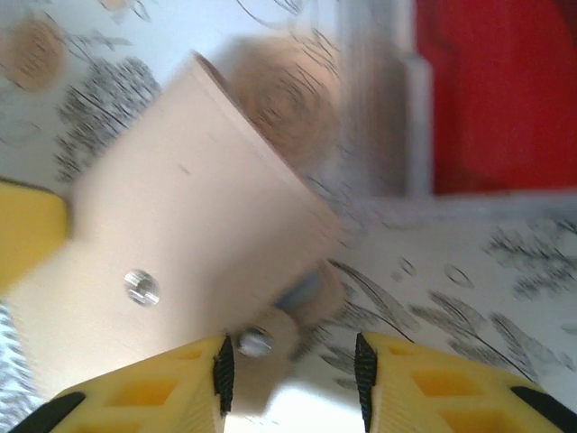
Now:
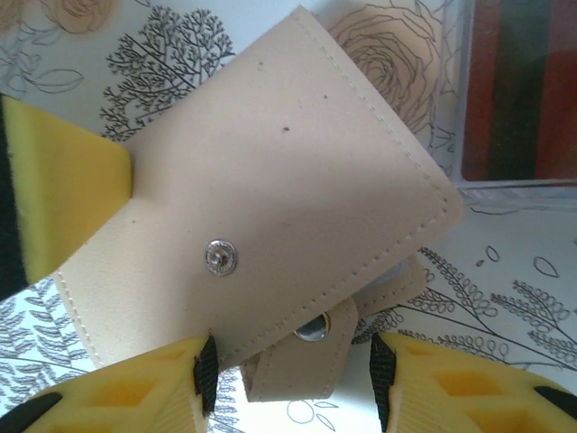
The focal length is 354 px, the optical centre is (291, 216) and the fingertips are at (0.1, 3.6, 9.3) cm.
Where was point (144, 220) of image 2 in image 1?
[80, 260]
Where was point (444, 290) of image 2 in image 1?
[364, 304]
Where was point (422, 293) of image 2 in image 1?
[344, 308]
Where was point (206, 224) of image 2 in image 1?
[130, 260]
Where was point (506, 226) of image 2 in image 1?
[417, 239]
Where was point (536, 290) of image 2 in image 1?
[453, 301]
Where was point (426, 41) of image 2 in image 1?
[329, 70]
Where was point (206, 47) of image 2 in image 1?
[138, 92]
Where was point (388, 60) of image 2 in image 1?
[295, 90]
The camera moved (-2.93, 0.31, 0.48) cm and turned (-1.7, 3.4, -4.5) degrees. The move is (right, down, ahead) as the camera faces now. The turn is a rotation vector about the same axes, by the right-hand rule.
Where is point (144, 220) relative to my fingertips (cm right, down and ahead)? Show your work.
Same point in image 1: (80, 260)
Lens distortion: small
Without the rotation = (80, 260) rotated by (1.7, -3.4, 4.5) degrees = (49, 233)
Shift in x = 49 - 144 = -95 px
Pixels from centre = 49 - 291 = -242 px
Depth = (focal length * move right - pixels from centre * move ahead) / shift = (354 * (-2.93) - (-242) * 0.48) / (-95) = (-1037.22 - (-116.16)) / (-95) = -921.06 / (-95) = 9.7 cm
Right of the camera = (x - centre x) * depth / focal length = (144 - 291) * 9.7 / 354 = -4.0 cm
Down from the camera = (y - centre y) * depth / focal length = (220 - 216) * 9.7 / 354 = 0.1 cm
From the fingertips = (right, down, depth) - fingertips = (-4.0, 0.1, 9.7) - (0.1, 3.6, 9.3) = (-4.1, -3.5, 0.4) cm
Is that point where the fingertips would close? no
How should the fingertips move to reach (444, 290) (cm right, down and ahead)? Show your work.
Same point in image 1: (364, 304)
Lens distortion: small
Without the rotation = (364, 304) rotated by (1.7, -3.4, 4.5) degrees = (335, 297)
Shift in x = 335 - 444 = -109 px
Pixels from centre = 335 - 291 = 44 px
Depth = (focal length * move right - pixels from centre * move ahead) / shift = (354 * (-2.93) - 44 * 0.48) / (-109) = (-1037.22 - 21.12) / (-109) = -1058.34 / (-109) = 9.7 cm
Right of the camera = (x - centre x) * depth / focal length = (444 - 291) * 9.7 / 354 = 4.2 cm
Down from the camera = (y - centre y) * depth / focal length = (290 - 216) * 9.7 / 354 = 2.0 cm
From the fingertips = (right, down, depth) - fingertips = (4.2, 2.0, 9.7) - (0.1, 3.6, 9.3) = (4.1, -1.6, 0.4) cm
Is that point where the fingertips would close? maybe
